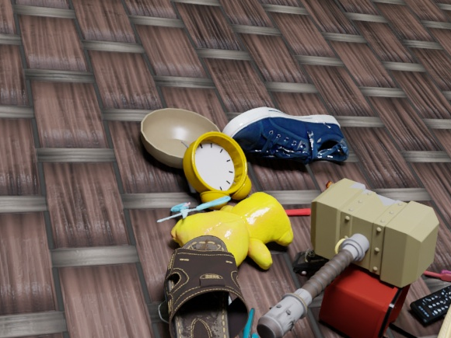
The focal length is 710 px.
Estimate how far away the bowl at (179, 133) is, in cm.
133.8
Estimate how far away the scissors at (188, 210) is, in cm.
119.1
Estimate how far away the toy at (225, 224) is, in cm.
118.2
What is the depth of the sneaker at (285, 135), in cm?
138.2
